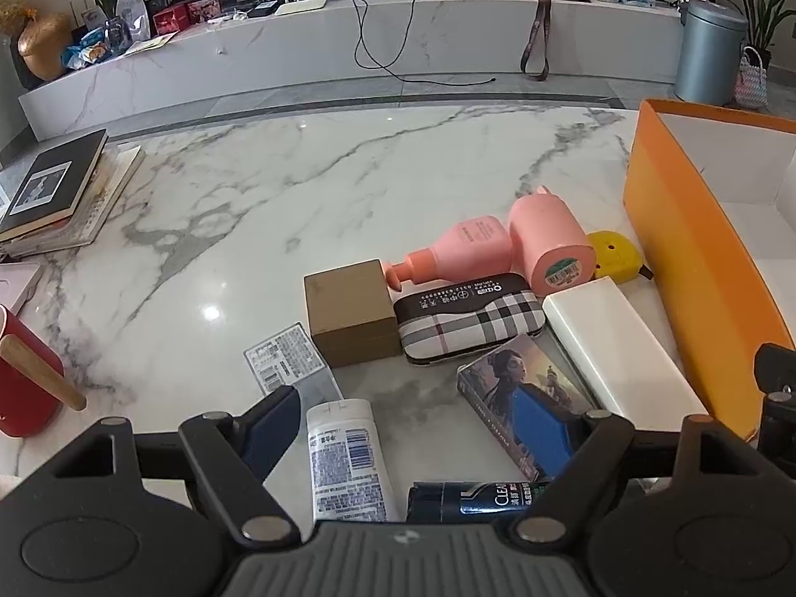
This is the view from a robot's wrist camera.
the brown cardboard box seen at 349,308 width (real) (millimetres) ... 58
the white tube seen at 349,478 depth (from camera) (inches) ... 10.0
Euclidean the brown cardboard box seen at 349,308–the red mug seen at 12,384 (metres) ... 0.287
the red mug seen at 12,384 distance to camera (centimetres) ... 26.7
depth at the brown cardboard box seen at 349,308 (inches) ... 12.6
